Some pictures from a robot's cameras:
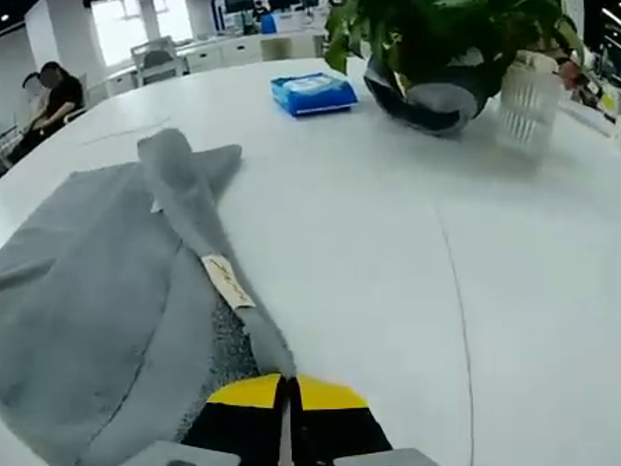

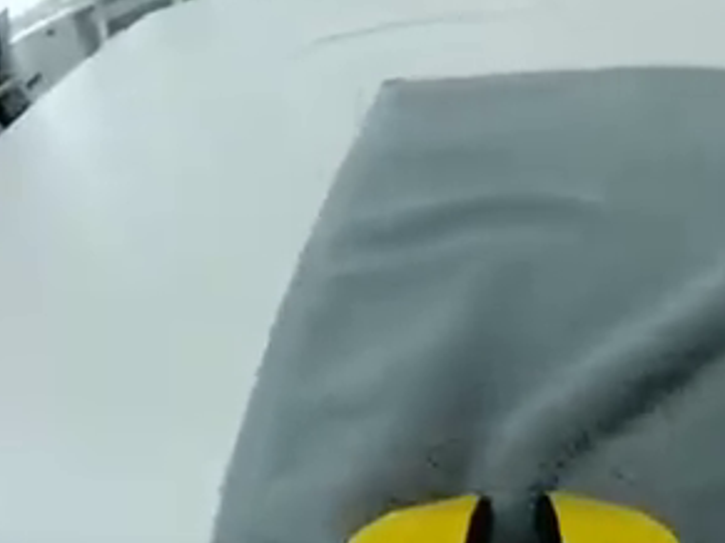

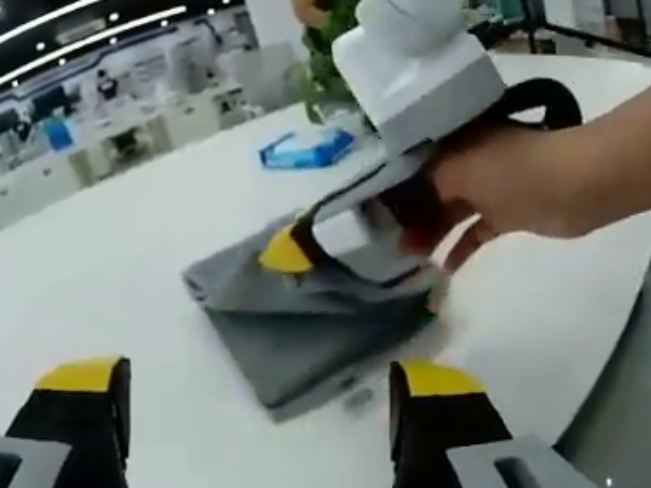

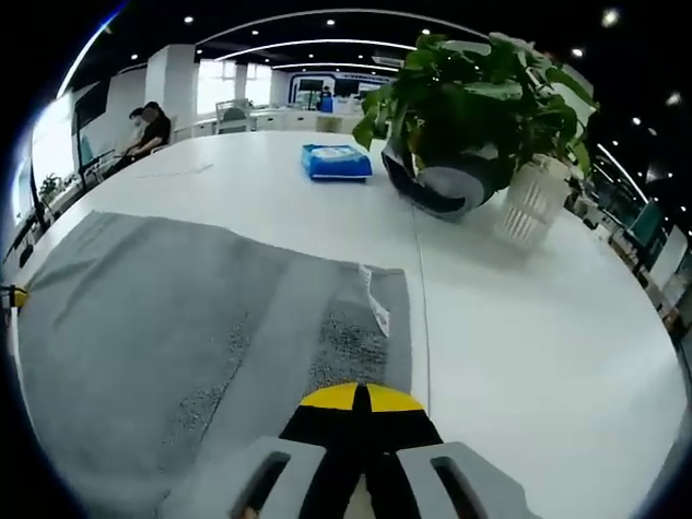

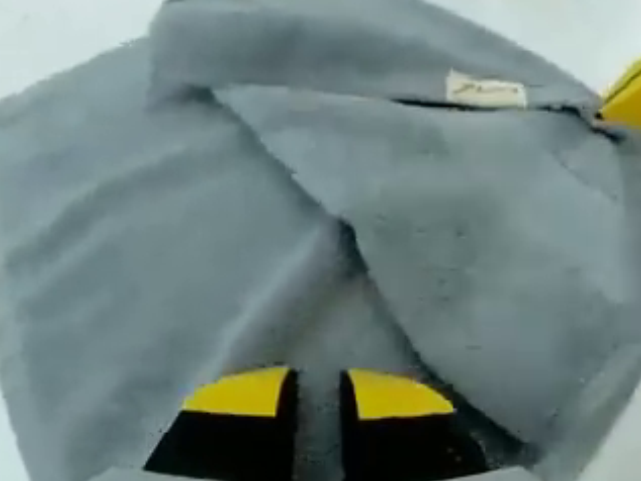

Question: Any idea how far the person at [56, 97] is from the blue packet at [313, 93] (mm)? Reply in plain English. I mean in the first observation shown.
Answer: distance from the person at [56, 97] to the blue packet at [313, 93] is roughly 2605 mm

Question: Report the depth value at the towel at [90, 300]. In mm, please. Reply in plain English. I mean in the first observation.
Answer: The towel at [90, 300] is at a depth of 160 mm.

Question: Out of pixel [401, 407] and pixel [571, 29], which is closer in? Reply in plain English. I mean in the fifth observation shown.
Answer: For pixel [401, 407] versus pixel [571, 29], closer to the camera is pixel [401, 407].

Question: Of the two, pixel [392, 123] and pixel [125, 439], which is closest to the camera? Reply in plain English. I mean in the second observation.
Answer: From the camera's viewpoint, the closer of pixel [392, 123] and pixel [125, 439] is pixel [125, 439].

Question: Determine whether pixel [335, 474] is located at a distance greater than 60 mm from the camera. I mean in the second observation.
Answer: Yes.

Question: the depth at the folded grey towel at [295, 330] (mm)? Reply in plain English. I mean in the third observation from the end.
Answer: From the look of it, the folded grey towel at [295, 330] is 304 mm from the camera.

